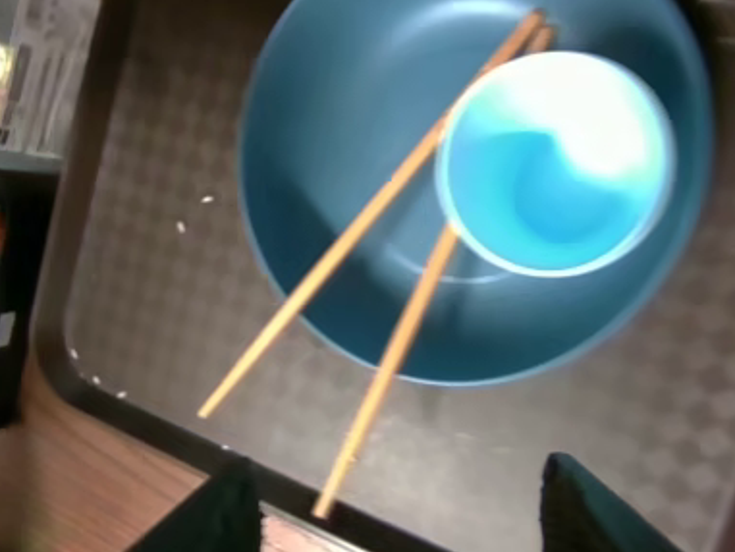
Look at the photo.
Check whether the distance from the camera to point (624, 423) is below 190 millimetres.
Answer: no
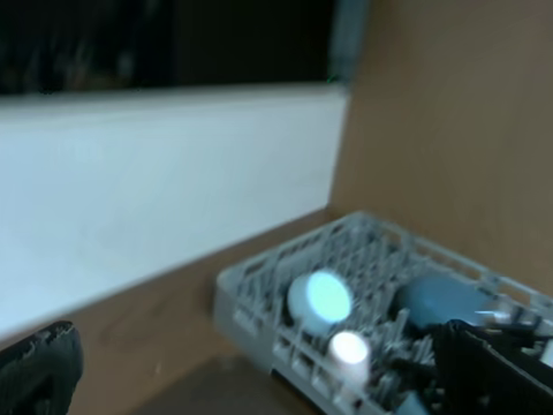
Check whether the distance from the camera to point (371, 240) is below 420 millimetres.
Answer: no
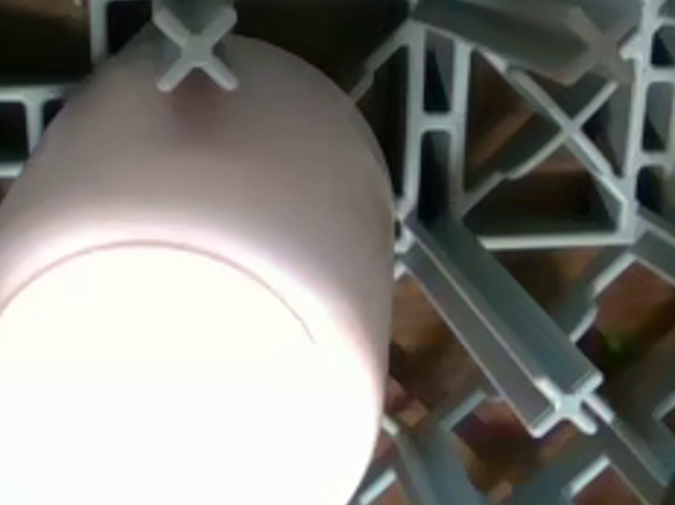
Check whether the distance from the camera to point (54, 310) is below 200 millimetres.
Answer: yes
